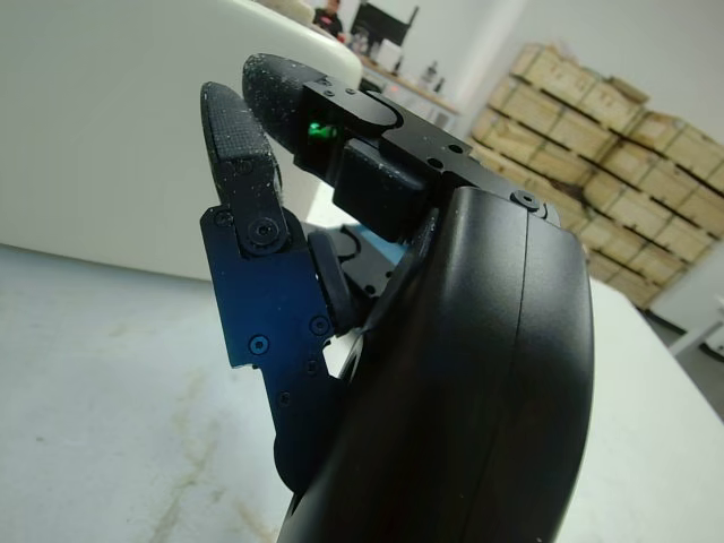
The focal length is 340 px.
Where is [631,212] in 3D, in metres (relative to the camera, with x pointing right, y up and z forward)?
(2.263, 0.429, 2.693)

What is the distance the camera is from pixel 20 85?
147 millimetres

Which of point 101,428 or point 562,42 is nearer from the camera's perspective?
point 101,428

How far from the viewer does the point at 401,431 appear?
0.053 m

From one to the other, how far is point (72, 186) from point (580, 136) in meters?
3.290

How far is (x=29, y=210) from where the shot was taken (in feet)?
0.591

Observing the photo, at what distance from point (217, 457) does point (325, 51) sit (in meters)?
0.198

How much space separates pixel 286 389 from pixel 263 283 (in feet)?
0.077

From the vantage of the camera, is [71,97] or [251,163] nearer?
[251,163]

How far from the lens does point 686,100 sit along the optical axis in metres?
2.595

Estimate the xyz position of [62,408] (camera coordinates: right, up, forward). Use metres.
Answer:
(-0.125, -0.063, 0.146)

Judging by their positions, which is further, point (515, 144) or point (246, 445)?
point (515, 144)

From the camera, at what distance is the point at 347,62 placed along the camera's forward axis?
0.168 m

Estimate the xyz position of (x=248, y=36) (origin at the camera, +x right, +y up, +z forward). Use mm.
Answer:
(-45, 102, 151)

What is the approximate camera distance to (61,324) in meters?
0.174

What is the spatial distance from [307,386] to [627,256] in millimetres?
3590

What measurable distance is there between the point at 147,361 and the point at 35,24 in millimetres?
159

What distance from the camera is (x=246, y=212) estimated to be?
76 mm

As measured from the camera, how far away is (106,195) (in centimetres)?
18.5

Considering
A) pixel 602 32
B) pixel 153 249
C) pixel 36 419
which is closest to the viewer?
pixel 36 419

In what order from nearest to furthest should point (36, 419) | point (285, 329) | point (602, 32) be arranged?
1. point (285, 329)
2. point (36, 419)
3. point (602, 32)

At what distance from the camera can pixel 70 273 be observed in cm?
19.9

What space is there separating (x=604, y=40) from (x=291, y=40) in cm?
368.4
